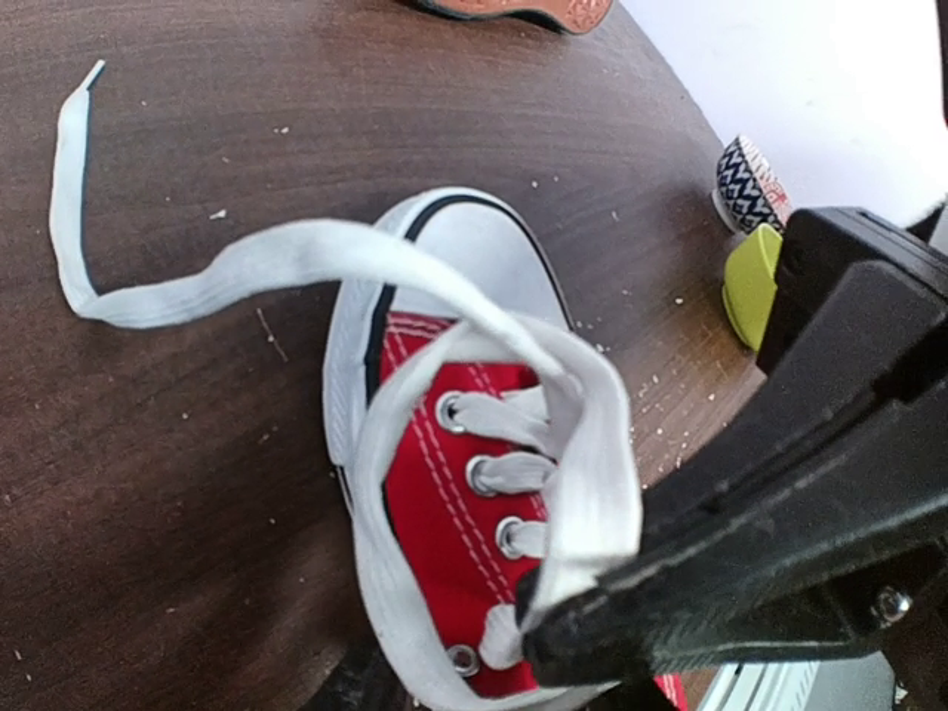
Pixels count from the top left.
[request] From fingertips to the patterned bowl seen at (x=748, y=199), what's the distance in metres?
[reply] About 0.409 m.
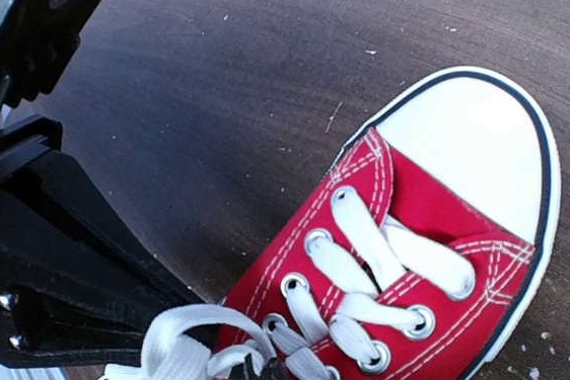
[request] From fingertips to the red shoe seen at (x=401, y=278), what's the distance in metres?
[reply] About 0.050 m.
